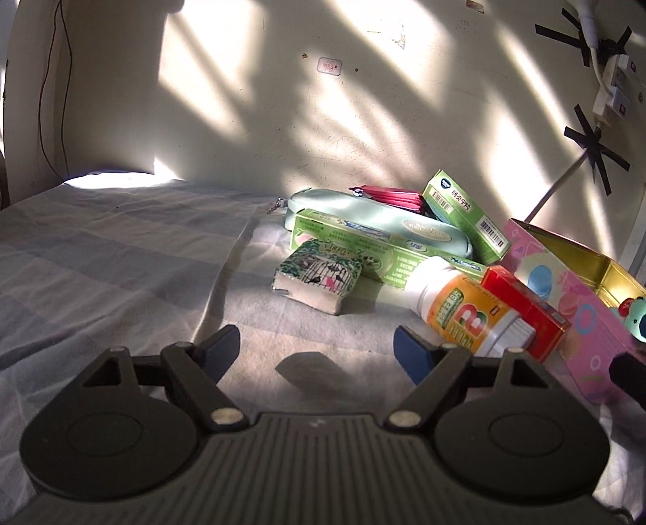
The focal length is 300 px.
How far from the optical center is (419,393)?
0.225ft

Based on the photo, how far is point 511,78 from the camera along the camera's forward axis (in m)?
0.33

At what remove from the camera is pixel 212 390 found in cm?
7.1

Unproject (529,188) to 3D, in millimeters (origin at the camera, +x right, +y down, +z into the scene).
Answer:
(367, -121, 411)

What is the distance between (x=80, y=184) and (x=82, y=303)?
326 millimetres

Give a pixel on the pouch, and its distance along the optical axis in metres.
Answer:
(363,214), 0.323 metres

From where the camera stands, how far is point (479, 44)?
315 mm

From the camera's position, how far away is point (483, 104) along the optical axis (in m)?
0.36

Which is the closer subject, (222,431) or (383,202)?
(222,431)

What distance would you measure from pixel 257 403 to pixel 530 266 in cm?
33.9

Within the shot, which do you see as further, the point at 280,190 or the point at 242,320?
the point at 280,190

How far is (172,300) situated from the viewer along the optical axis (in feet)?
0.67

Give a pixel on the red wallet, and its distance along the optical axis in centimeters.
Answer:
(388,196), 36.8 centimeters

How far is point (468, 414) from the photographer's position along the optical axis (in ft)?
0.18

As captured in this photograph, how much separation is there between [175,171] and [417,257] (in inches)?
16.42

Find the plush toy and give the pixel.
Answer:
(634, 319)

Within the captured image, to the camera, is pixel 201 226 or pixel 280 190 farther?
pixel 280 190

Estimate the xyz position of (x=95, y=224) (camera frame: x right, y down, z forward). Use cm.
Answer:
(-25.0, -4.0, 27.4)

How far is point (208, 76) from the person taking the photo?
38.3 centimetres

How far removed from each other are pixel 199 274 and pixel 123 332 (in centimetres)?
8.6

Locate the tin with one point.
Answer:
(573,307)
